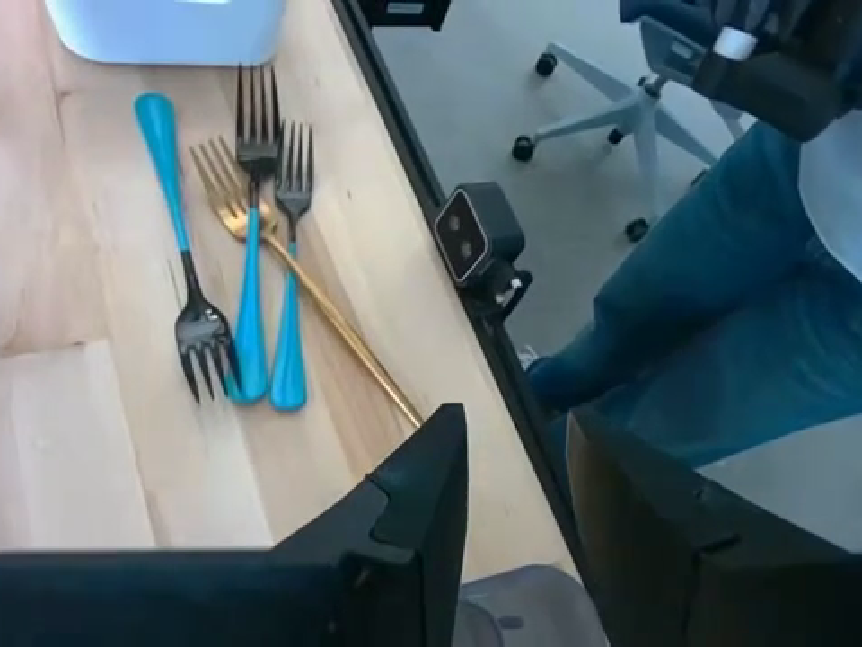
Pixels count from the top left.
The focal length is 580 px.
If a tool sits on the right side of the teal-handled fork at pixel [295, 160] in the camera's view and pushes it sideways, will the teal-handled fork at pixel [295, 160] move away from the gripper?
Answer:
yes
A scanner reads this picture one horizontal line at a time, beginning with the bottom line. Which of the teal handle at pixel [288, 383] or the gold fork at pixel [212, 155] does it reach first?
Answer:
the teal handle
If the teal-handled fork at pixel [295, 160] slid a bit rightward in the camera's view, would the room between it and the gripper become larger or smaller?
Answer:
smaller
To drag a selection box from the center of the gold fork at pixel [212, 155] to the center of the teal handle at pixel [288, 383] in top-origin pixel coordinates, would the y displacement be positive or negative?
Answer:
positive
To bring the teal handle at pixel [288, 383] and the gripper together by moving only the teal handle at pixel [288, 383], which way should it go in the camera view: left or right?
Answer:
right
